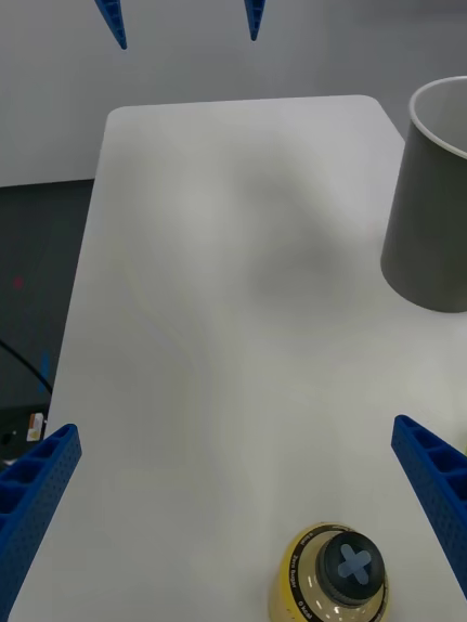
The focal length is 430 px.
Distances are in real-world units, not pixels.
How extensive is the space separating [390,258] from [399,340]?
0.381 feet

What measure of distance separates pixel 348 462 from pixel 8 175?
82.10 inches

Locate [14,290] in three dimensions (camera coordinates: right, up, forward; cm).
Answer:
(-87.1, 8.0, 169.5)

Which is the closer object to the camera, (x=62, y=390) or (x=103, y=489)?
(x=103, y=489)

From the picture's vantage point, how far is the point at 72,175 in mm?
2021

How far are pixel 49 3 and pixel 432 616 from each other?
1.937 metres

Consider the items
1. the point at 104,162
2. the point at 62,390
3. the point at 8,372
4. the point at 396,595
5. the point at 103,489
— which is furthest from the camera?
the point at 8,372

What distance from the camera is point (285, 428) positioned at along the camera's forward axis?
0.466m

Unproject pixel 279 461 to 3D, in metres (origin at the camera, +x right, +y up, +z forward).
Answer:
(0.047, -0.156, 0.443)

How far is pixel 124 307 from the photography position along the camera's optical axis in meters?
0.569

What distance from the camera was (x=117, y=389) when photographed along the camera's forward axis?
19.27 inches

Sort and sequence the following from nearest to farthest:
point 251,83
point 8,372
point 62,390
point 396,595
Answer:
point 396,595 → point 62,390 → point 8,372 → point 251,83

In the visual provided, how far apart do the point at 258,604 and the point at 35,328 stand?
1.444 metres

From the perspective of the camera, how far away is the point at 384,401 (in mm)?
487

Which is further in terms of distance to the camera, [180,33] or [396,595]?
[180,33]

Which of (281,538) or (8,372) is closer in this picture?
(281,538)

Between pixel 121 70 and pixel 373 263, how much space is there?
152.7cm

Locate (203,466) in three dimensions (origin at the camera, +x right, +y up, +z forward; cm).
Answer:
(-3.1, -16.0, 43.8)

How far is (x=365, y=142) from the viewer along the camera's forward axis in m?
0.849

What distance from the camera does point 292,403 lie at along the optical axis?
0.486 meters

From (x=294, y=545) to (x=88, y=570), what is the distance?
224 mm

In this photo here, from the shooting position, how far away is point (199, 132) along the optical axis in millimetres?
872

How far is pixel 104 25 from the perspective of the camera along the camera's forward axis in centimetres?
155.6
